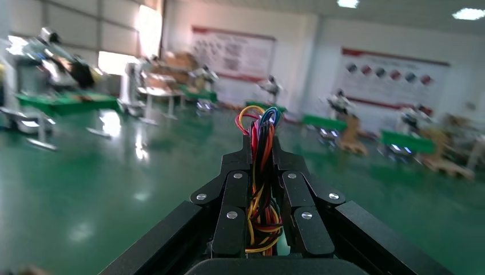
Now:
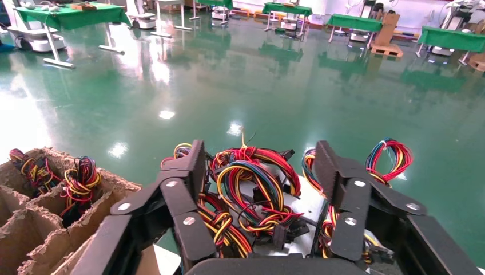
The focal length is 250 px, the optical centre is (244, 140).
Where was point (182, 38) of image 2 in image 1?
[167, 126]
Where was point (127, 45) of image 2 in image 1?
[114, 130]
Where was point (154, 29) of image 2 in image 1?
[142, 116]
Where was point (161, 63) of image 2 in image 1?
[144, 148]
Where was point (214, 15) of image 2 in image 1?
[199, 107]
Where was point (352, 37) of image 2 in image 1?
[323, 134]
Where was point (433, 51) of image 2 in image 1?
[393, 150]
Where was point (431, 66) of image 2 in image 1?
[392, 163]
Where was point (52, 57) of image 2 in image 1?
[37, 139]
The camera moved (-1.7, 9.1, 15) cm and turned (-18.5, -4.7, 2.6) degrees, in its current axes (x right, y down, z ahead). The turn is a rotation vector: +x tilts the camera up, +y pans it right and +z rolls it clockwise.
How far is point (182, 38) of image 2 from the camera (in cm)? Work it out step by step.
Match in image 1: (167, 126)
Lens distortion: small
Corrected for the turn = (167, 126) rotated by (18.5, 4.7, -2.6) degrees = (182, 45)
Disparity in y = 45 - 38 = 7 px, too small to triangulate
Depth ≈ 500.0 cm
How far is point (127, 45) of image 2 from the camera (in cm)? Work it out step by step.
Match in image 1: (114, 130)
Lens distortion: small
Corrected for the turn = (114, 130) rotated by (18.5, 4.7, -2.6) degrees = (130, 53)
Disparity in y = 53 - 45 = 8 px, too small to triangulate
Depth ≈ 434.4 cm
